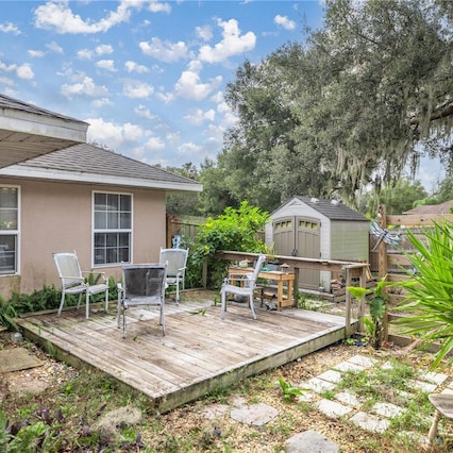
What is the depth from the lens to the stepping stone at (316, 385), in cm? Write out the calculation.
Edges: (300, 384), (335, 386)
Physical size across the view ≈ 35.0 cm
Size in pixels = √((335 − 300)² + (386 − 384)²) = 35 px
Focal length ≈ 380 px
Distance from the camera = focal length × physical size ÷ size in pixels = 380 × 35.0 ÷ 35 = 380.0 cm
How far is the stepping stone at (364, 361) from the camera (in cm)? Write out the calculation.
Edges: (350, 357), (374, 365)
Physical size across the view ≈ 29.5 cm
Size in pixels = √((374 − 350)² + (365 − 357)²) = 25 px
Distance from the camera = focal length × physical size ÷ size in pixels = 380 × 29.5 ÷ 25 = 448.4 cm
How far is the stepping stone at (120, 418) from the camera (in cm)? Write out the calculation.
Edges: (93, 430), (140, 409)
Physical size across the view ≈ 38.8 cm
Size in pixels = √((140 − 93)² + (430 − 409)²) = 51 px
Distance from the camera = focal length × physical size ÷ size in pixels = 380 × 38.8 ÷ 51 = 289.1 cm
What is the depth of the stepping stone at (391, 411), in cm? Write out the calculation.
Edges: (372, 407), (402, 413)
Physical size across the view ≈ 26.1 cm
Size in pixels = √((402 − 372)² + (413 − 407)²) = 31 px
Distance from the camera = focal length × physical size ÷ size in pixels = 380 × 26.1 ÷ 31 = 319.9 cm
